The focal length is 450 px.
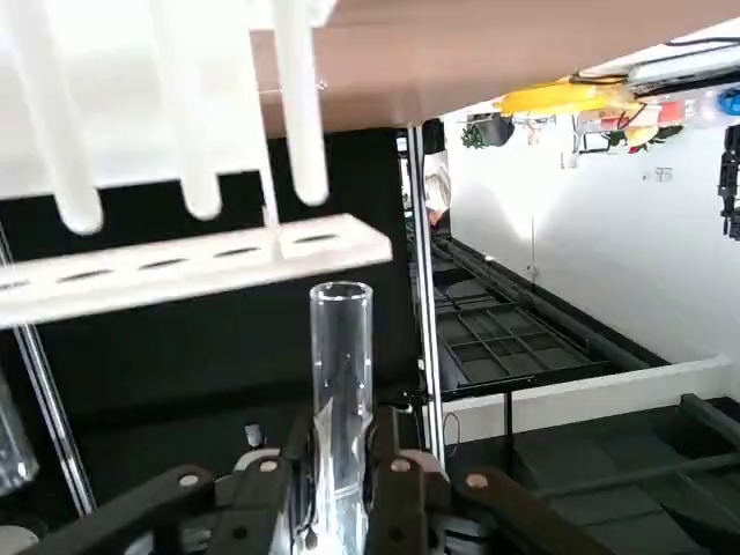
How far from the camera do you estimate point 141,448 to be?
55.07 inches

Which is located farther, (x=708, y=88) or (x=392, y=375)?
(x=392, y=375)

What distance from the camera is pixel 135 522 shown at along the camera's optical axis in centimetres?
8.9

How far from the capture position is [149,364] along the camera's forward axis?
4.392 feet

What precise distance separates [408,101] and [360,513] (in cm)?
59.0

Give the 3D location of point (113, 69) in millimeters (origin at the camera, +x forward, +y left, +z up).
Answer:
(134, 78, 65)

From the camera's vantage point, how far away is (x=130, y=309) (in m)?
1.286

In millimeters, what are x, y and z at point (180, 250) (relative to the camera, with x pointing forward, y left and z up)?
(183, 78, 14)

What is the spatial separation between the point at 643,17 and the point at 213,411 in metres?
1.433

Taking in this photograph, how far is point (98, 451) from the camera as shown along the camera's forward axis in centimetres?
137.6

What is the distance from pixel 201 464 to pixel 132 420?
0.848ft

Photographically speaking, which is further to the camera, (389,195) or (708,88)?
(389,195)

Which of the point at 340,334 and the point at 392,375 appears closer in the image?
the point at 340,334

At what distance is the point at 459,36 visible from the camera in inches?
10.67

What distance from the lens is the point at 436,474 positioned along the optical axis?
112 millimetres

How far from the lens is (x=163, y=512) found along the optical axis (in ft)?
0.305
